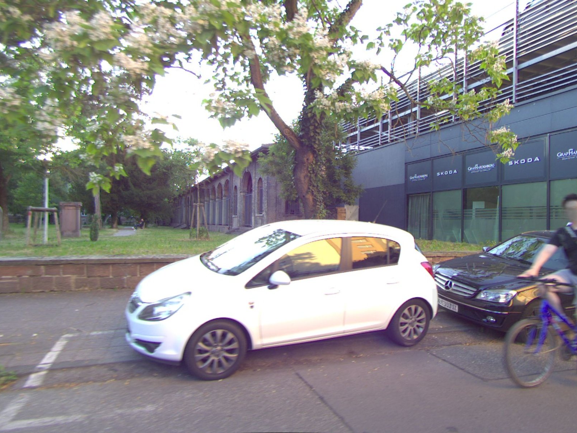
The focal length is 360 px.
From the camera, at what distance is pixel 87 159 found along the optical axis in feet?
21.9

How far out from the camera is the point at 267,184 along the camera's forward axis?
75.3 feet

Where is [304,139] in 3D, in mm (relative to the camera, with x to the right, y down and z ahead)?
(411, -1972, 9454)

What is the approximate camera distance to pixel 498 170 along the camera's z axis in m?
14.0

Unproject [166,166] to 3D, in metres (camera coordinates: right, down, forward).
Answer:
(-15.00, -5.83, 43.34)

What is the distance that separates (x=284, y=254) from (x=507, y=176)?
13.1 metres

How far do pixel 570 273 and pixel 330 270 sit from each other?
2625mm

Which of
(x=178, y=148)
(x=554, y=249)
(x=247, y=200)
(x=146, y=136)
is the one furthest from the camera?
(x=178, y=148)

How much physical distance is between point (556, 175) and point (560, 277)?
10.7m

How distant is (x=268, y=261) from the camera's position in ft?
12.4

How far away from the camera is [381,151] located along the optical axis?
20815mm

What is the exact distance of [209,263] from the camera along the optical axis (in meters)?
4.10

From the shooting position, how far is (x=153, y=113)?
3574 millimetres

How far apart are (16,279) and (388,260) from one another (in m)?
6.32

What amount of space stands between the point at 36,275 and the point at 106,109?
3.97 meters

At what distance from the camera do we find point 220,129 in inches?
163

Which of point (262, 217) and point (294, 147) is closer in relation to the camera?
point (294, 147)

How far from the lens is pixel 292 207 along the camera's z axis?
88.1 feet

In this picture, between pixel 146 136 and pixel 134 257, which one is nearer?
pixel 146 136

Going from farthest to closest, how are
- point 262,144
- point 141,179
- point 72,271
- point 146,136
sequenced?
1. point 141,179
2. point 262,144
3. point 72,271
4. point 146,136

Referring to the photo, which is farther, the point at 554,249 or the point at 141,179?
the point at 141,179

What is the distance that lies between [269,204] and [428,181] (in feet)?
32.6

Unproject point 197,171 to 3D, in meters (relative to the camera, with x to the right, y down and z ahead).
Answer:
(-1.08, -0.51, 4.18)
